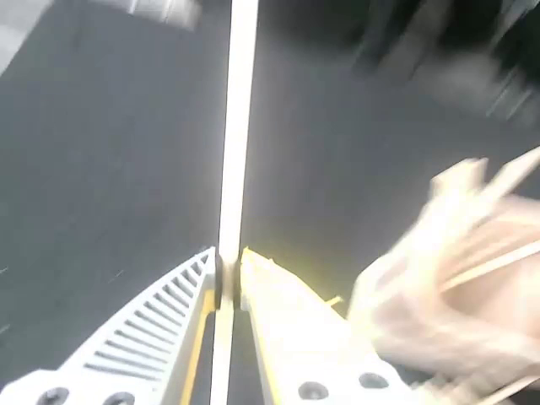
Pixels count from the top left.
The spot at 129,56 is at a depth of forty-eight centimetres.
In the comparison between the spot at 205,277 and the spot at 266,177, the closer to the camera is the spot at 205,277.
The depth of the spot at 136,129 exceeds that of the spot at 72,336 by nine centimetres.
The estimated distance from the spot at 136,129 to the spot at 121,176 is six centimetres.
The Euclidean distance from the spot at 129,56 to the spot at 72,336 measures thirty-three centimetres.
Measured from the camera, the spot at 121,176 is forty-one centimetres away.
In this image, the depth of the spot at 124,225 is roughly thirty-nine centimetres.
